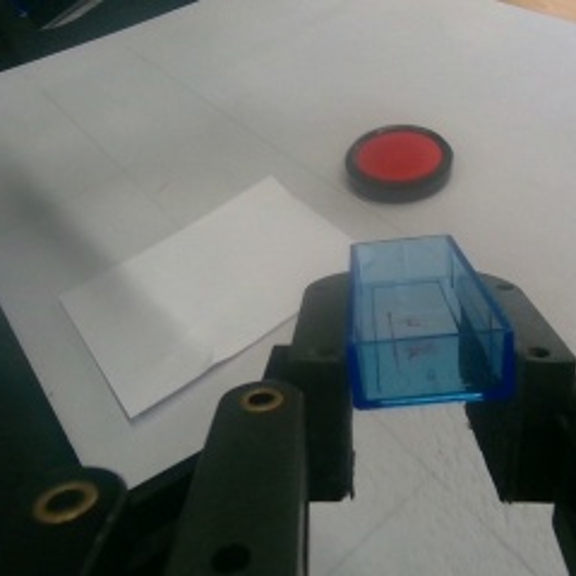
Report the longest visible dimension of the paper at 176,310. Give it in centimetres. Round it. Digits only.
15
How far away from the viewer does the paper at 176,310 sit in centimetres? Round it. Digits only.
28
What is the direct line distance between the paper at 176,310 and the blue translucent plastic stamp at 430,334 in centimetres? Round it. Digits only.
23
